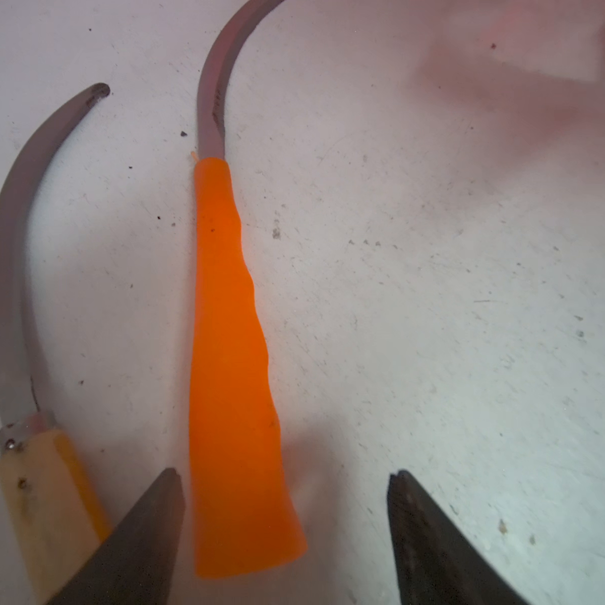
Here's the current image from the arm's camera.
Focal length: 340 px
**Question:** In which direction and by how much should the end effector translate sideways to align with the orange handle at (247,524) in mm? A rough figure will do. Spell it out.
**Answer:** ten millimetres to the left

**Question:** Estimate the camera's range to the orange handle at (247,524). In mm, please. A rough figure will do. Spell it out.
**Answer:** ninety-six millimetres

